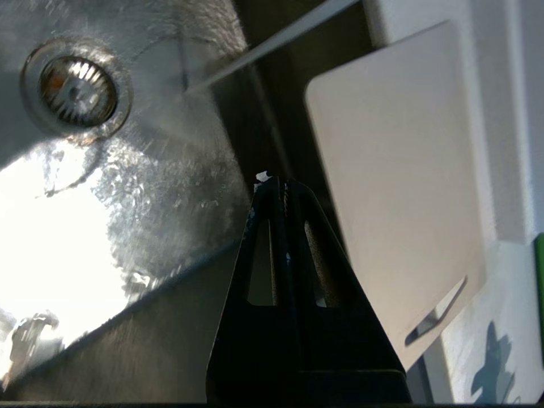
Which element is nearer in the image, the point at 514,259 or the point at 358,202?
the point at 358,202

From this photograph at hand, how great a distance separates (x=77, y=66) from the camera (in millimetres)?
421

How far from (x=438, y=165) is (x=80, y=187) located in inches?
16.95

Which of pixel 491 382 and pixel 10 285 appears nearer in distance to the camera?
pixel 10 285

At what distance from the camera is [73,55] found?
1.369ft

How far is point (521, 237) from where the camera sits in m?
0.542

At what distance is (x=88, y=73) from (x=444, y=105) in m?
0.427

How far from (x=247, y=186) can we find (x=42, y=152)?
27.2cm

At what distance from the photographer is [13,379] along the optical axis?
37.9cm

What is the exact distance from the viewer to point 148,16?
460 millimetres

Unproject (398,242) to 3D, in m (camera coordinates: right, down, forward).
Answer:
(0.140, 0.043, 0.419)

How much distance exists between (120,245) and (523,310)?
0.675 meters

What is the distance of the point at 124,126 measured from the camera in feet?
1.506

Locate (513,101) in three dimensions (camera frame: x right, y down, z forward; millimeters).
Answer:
(312, -132, 492)

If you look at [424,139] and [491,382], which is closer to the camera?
[424,139]

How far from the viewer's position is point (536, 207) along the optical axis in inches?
21.37

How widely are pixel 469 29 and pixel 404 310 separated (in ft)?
1.169

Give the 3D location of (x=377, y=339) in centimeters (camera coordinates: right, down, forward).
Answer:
(2.2, 2.8, 7.8)

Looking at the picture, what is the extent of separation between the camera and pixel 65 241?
1.367 feet

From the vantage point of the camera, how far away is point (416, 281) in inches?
17.83

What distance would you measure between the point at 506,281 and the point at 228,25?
22.96 inches
